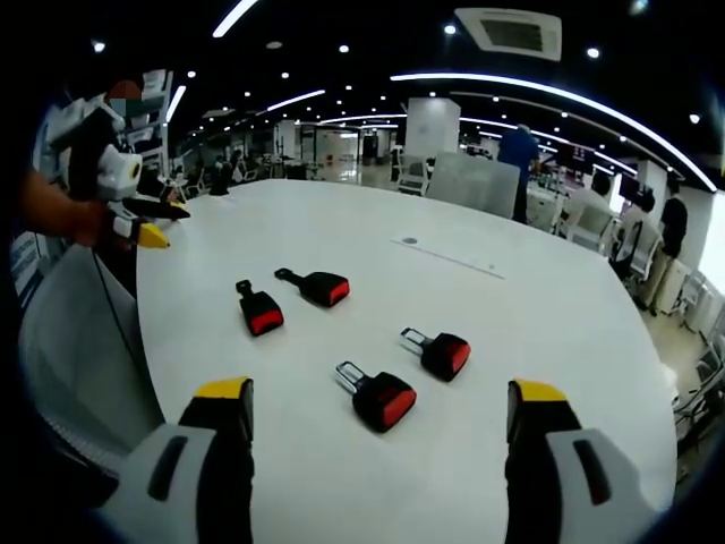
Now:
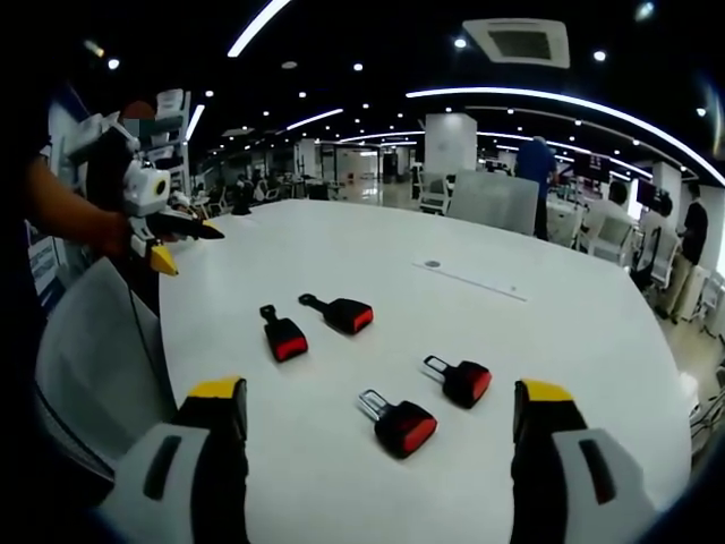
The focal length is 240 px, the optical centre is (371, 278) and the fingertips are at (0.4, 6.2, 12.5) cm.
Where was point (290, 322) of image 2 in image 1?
[266, 295]
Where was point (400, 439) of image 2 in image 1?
[378, 412]
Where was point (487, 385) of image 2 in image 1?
[466, 358]
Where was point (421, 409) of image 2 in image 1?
[400, 380]
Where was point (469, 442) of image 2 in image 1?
[450, 416]
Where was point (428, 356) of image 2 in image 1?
[405, 328]
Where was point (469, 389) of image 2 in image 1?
[448, 362]
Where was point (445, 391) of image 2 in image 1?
[424, 363]
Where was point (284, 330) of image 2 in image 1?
[260, 303]
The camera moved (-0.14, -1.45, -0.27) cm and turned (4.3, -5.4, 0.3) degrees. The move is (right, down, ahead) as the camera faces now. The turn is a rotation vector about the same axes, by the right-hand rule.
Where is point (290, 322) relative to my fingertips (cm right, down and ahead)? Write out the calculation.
Match in image 1: (266, 295)
Lens distortion: small
Corrected for the turn = (266, 295) rotated by (-4.3, 5.4, -0.3) degrees = (291, 313)
Disparity in y = 313 − 322 = -9 px, too small to triangulate
Depth by eye ≈ 33.4 cm
Right of the camera ≈ -11.9 cm
Down from the camera ≈ 6.5 cm
Offset = (right, down, depth) − fingertips = (-11.9, 6.5, 33.4) − (0.4, 6.2, 12.5) = (-12.3, 0.3, 20.9) cm
Is that point where the fingertips would close? no
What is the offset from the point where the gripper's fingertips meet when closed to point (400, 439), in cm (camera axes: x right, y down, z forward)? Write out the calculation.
Match in image 1: (378, 412)
Lens distortion: too large to triangulate
Depth by eye ≈ 17.7 cm
Right of the camera ≈ 2.5 cm
Down from the camera ≈ 14.3 cm
Offset = (right, down, depth) − fingertips = (2.5, 14.3, 17.7) − (0.4, 6.2, 12.5) = (2.1, 8.1, 5.2) cm
Is that point where the fingertips would close? no
